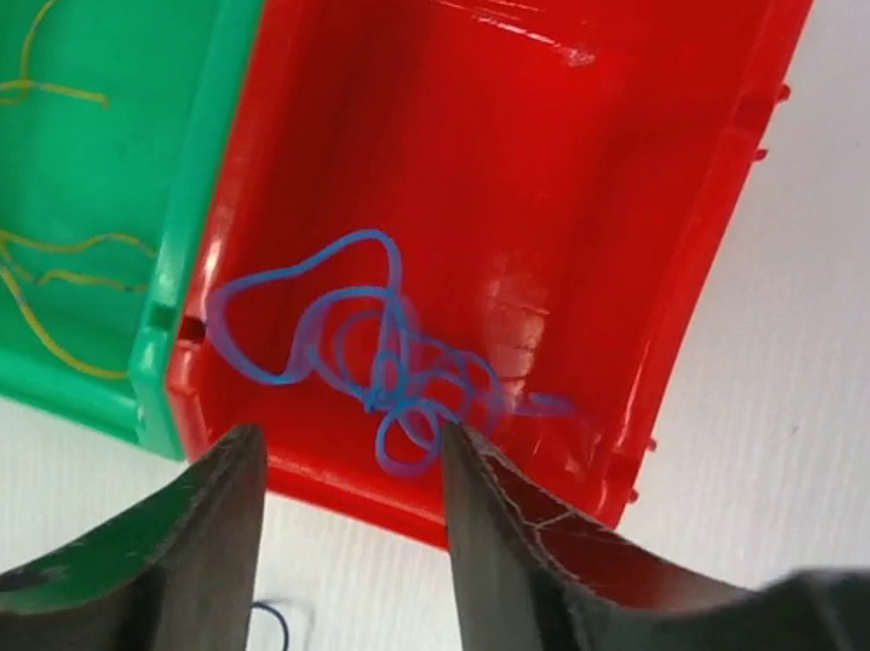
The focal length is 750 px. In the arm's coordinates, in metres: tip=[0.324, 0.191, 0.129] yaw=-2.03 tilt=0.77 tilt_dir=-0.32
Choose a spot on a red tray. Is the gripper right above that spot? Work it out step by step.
Red tray: pixel (511, 96)
Going straight down, the gripper lands at: (398, 358)
Gap right in the image ~ 0.038 m
Gap up in the image ~ 0.087 m
Image right, in the arm's axes = (cos(yaw), sin(yaw)) = (cos(-2.03), sin(-2.03)) = (-0.443, -0.896)
Image up, in the arm's axes = (-sin(yaw), cos(yaw)) = (0.896, -0.443)
Move = gap right * image right + gap up * image up = 0.038 * (-0.443, -0.896) + 0.087 * (0.896, -0.443) = (0.061, -0.073) m
Target = tip + move = (0.324, 0.191) + (0.061, -0.073) = (0.385, 0.118) m
Distance to move = sqrt(0.061**2 + (-0.073)**2) = 0.095 m
Lined up (within 0.02 m)? 0.095 >= 0.02, so no
